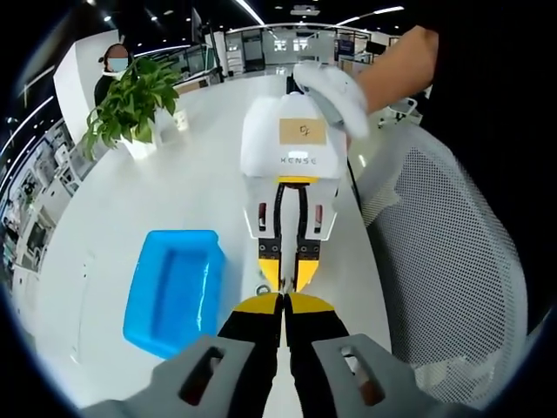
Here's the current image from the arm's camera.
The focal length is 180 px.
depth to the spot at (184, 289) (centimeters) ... 22
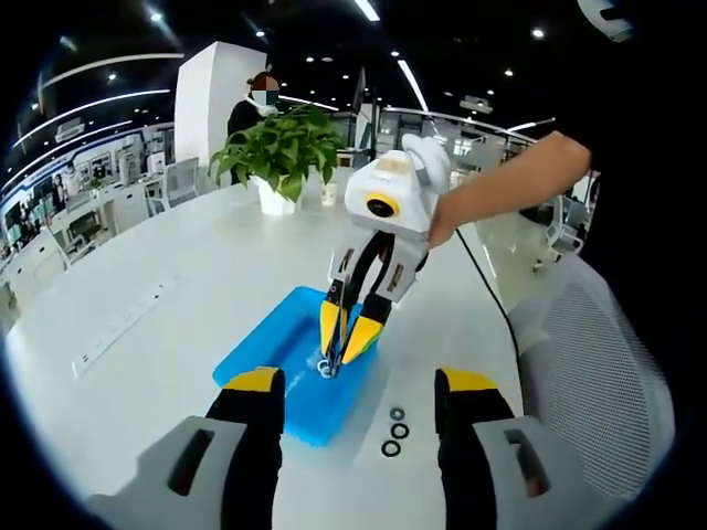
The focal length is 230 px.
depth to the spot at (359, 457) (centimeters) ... 16
